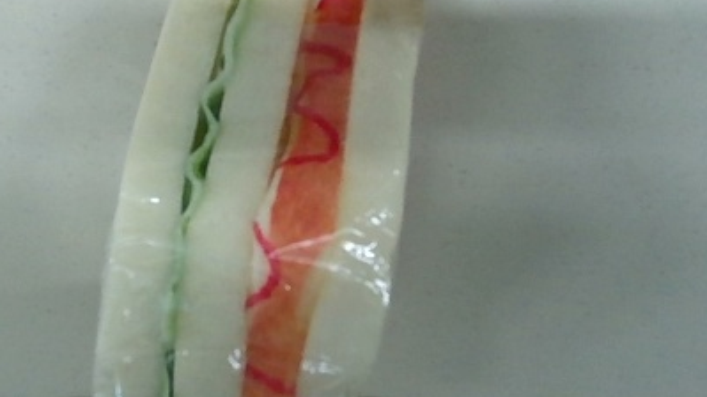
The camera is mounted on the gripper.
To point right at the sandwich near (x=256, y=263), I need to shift 0.007 m to the right and 0.042 m up.
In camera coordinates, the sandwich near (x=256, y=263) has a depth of 0.110 m.
